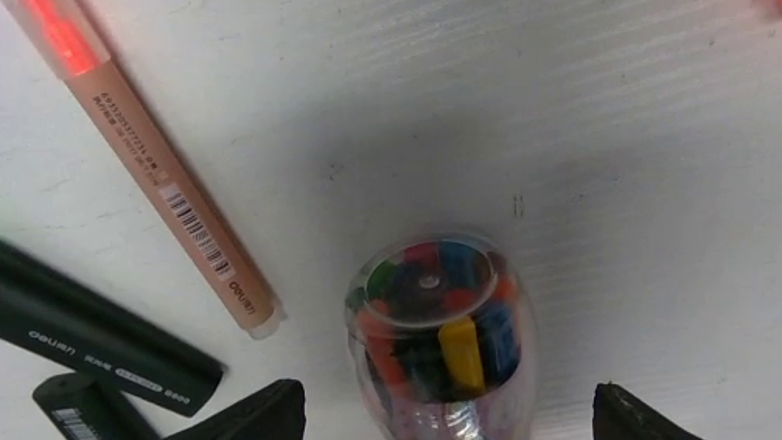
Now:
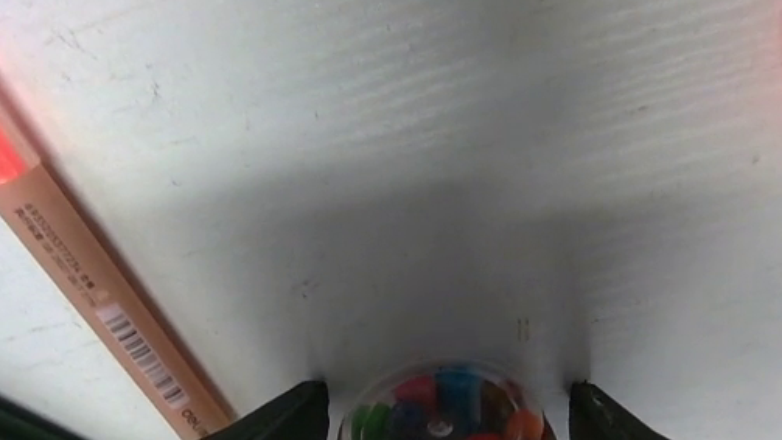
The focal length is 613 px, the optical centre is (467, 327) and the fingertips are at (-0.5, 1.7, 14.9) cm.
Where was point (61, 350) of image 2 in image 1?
[124, 235]
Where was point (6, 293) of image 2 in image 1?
[79, 182]
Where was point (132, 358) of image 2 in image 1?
[188, 233]
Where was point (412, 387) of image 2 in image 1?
[417, 252]
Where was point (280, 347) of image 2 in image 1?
[311, 227]
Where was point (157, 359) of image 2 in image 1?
[208, 235]
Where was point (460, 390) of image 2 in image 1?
[456, 258]
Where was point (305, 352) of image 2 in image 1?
[332, 231]
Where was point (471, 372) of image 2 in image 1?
[467, 244]
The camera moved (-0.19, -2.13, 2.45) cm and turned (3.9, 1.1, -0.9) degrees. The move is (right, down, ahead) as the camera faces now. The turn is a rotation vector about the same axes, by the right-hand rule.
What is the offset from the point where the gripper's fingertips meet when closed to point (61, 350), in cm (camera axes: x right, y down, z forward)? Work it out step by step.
Match in image 1: (124, 235)
Lens distortion: small
Corrected for the turn = (124, 235) rotated by (-3.9, -1.1, 0.9) degrees = (112, 271)
Shift in y = 271 - 350 = -79 px
Pixels from centre = 271 - 327 = -56 px
Depth = (focal length · move down - pixels from centre · move ahead) / shift = (613 · (-2.13) - (-56) · 2.45) / (-79) = (-1305.69 - (-137.2)) / (-79) = -1168.49 / (-79) = 14.8 cm
Right of the camera = (x - centre x) · depth / focal length = (61 - 467) · 14.8 / 613 = -9.8 cm
Down from the camera = (y - centre y) · depth / focal length = (350 - 327) · 14.8 / 613 = 0.6 cm
From the fingertips = (right, down, depth) - fingertips = (-9.8, 0.6, 14.8) - (-0.5, 1.7, 14.9) = (-9.3, -1.1, -0.1) cm
Between the fingers? no
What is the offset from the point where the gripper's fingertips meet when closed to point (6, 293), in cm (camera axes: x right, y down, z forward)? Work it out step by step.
Match in image 1: (79, 182)
Lens distortion: small
Corrected for the turn = (79, 182) rotated by (-3.9, -1.1, 0.9) degrees = (70, 218)
Shift in y = 218 - 293 = -75 px
Pixels from centre = 218 - 327 = -109 px
Depth = (focal length · move down - pixels from centre · move ahead) / shift = (613 · (-2.13) - (-109) · 2.45) / (-75) = (-1305.69 - (-267.05)) / (-75) = -1038.64 / (-75) = 13.8 cm
Right of the camera = (x - centre x) · depth / focal length = (6 - 467) · 13.8 / 613 = -10.4 cm
Down from the camera = (y - centre y) · depth / focal length = (293 - 327) · 13.8 / 613 = -0.8 cm
From the fingertips = (right, down, depth) - fingertips = (-10.4, -0.8, 13.8) - (-0.5, 1.7, 14.9) = (-9.9, -2.5, -1.1) cm
Between the fingers? no
